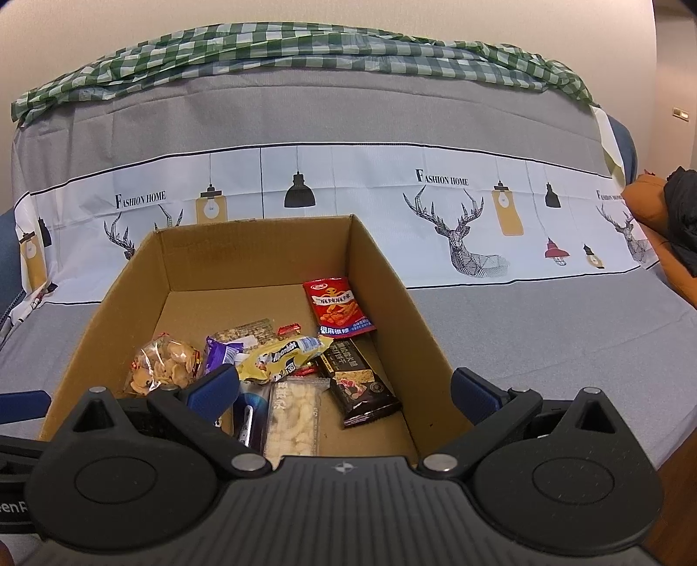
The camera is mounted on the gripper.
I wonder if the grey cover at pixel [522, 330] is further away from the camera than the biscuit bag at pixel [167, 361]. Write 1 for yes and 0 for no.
1
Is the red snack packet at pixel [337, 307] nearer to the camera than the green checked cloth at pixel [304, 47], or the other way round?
the red snack packet
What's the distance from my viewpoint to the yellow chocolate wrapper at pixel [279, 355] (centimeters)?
28.6 centimeters
